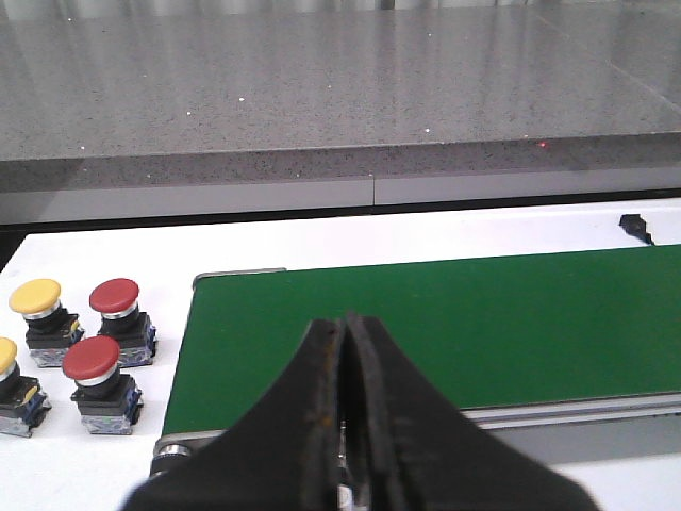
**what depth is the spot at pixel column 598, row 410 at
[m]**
roughly 0.341m

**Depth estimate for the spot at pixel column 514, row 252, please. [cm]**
roughly 57.4cm

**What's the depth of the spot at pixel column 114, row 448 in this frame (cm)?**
roughly 39.1cm

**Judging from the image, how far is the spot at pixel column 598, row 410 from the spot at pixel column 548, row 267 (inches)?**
roughly 5.3in

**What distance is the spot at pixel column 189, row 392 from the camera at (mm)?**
roughly 348mm

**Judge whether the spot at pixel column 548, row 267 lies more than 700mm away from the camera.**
nope

